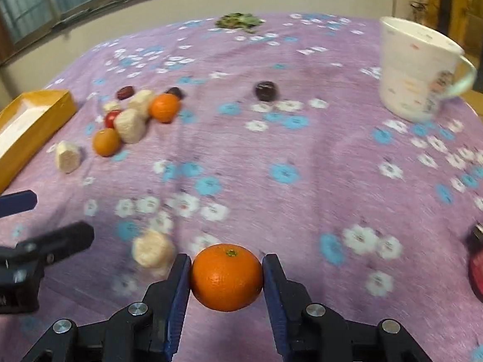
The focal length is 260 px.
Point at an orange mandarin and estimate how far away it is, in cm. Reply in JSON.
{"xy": [227, 277], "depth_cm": 10.3}
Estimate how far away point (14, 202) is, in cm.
17.2
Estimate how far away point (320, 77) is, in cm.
30.4
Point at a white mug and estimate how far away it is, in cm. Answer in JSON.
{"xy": [418, 73], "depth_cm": 18.0}
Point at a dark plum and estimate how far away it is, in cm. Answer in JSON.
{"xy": [265, 90], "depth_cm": 27.2}
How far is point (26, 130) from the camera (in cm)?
28.6
